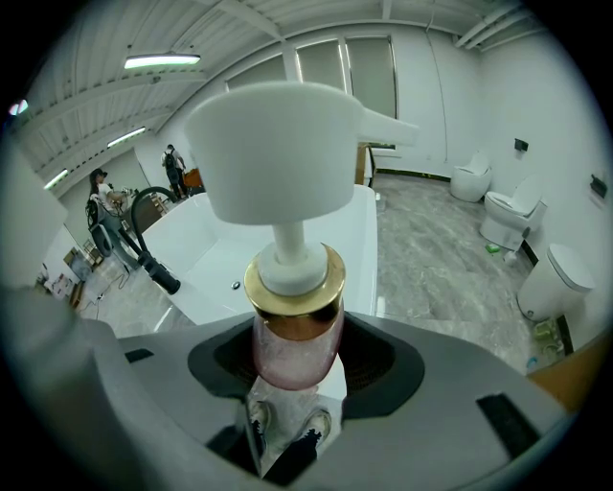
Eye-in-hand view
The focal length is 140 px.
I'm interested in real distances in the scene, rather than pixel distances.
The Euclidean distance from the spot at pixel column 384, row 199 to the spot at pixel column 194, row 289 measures 190 centimeters.
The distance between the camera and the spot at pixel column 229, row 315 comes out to 25 centimeters.
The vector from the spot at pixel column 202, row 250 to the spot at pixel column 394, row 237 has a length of 161 centimeters.
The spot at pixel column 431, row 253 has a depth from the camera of 91 centimeters.
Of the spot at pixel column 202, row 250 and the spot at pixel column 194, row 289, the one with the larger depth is the spot at pixel column 202, row 250.
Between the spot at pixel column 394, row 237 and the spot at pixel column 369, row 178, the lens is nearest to the spot at pixel column 394, row 237.
